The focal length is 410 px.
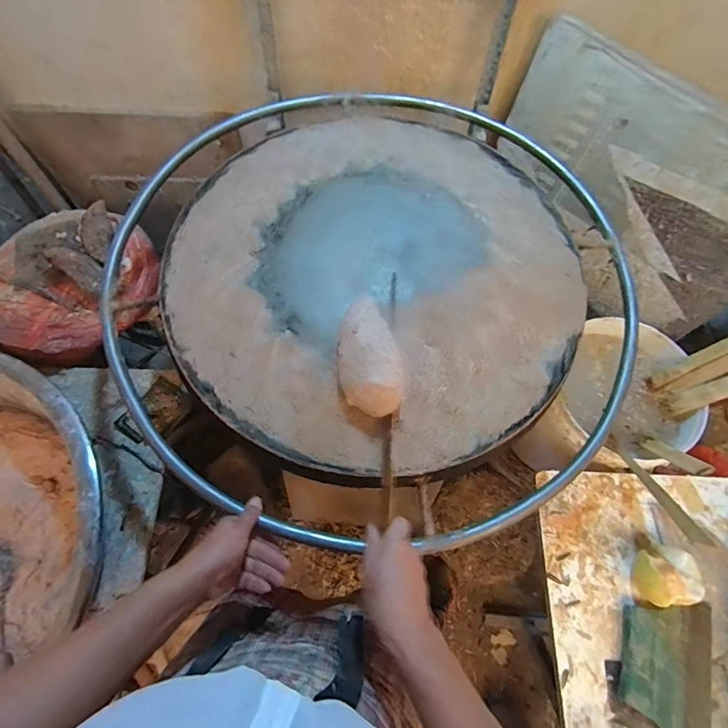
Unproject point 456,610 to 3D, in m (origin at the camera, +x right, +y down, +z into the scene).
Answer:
(0.270, 0.722, 1.203)

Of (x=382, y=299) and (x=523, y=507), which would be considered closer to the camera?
(x=523, y=507)

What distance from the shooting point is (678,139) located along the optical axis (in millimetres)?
731

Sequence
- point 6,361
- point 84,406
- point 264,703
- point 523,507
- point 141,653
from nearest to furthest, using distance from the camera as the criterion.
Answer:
point 264,703 → point 141,653 → point 523,507 → point 6,361 → point 84,406

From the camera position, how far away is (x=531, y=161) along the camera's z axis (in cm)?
93.8

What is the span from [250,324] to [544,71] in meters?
0.771

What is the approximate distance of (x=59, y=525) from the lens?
660mm

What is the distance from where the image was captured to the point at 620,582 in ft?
2.105

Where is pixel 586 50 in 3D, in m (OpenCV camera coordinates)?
(0.409, -0.575, 0.754)

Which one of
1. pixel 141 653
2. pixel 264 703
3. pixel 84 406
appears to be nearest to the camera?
pixel 264 703

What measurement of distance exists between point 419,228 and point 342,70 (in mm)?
437

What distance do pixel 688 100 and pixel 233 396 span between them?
2.896 ft

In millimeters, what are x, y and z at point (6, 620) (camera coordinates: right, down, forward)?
(-539, 387, 619)

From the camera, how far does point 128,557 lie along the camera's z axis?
656mm

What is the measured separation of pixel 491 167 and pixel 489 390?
0.404 metres

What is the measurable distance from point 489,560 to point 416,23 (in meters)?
1.218

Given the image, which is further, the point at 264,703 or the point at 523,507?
the point at 523,507

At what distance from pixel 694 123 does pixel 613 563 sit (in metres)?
0.749

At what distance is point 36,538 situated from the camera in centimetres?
65.1

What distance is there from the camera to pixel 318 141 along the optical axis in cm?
71.8

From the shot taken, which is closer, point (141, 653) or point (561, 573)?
point (141, 653)

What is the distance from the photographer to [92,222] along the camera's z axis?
2.586 ft

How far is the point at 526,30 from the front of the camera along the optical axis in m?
0.808
